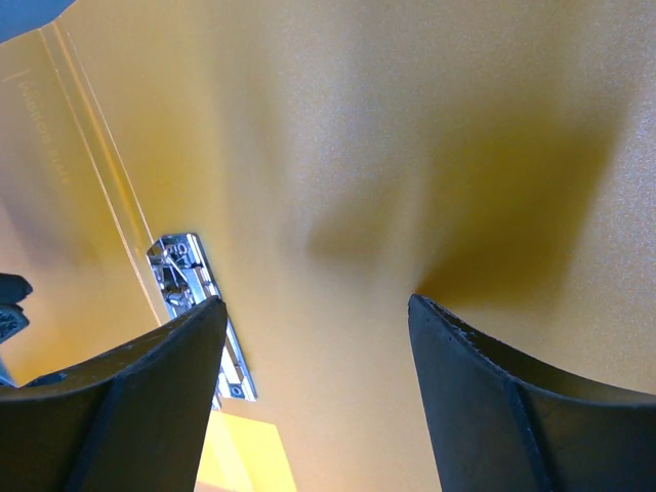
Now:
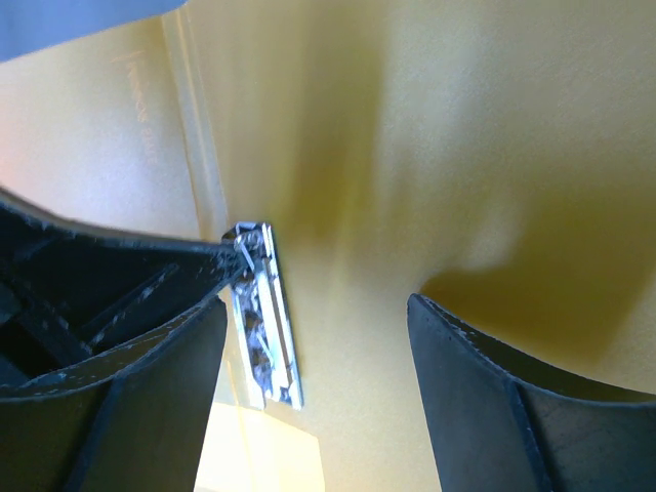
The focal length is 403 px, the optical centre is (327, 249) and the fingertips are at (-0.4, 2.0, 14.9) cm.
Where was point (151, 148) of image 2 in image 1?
[62, 169]
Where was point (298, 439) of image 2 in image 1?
[256, 429]
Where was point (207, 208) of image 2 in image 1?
[128, 225]
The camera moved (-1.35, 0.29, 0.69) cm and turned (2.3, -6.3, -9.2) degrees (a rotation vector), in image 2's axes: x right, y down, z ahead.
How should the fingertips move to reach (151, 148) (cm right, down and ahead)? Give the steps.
In image 1: (62, 169)
Lens distortion: too large to triangulate
Estimated depth ≈ 23.4 cm
Right of the camera ≈ -10.4 cm
Down from the camera ≈ -5.9 cm
Offset = (right, down, depth) − fingertips = (-10.4, -5.9, 23.4) − (-0.4, 2.0, 14.9) = (-10.0, -7.9, 8.5) cm
Between the fingers? no
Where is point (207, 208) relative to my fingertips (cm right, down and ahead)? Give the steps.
In image 1: (128, 225)
Lens distortion: small
Without the rotation = (128, 225) rotated by (-2.3, 6.3, 9.2) degrees = (186, 215)
Parallax in x = 186 − 207 = -21 px
Pixels from centre = 186 − 327 = -141 px
Depth = (focal length × move right − pixels from centre × move ahead) ÷ parallax = (403 × (-1.35) − (-141) × 0.69) ÷ (-21) = (-544.05 − (-97.29)) ÷ (-21) = -446.76 ÷ (-21) = 21.3 cm
Right of the camera = (x − centre x) × depth ÷ focal length = (207 − 327) × 21.3 ÷ 403 = -6.3 cm
Down from the camera = (y − centre y) × depth ÷ focal length = (208 − 249) × 21.3 ÷ 403 = -2.2 cm
Offset = (right, down, depth) − fingertips = (-6.3, -2.2, 21.3) − (-0.4, 2.0, 14.9) = (-5.9, -4.2, 6.4) cm
Between the fingers? no
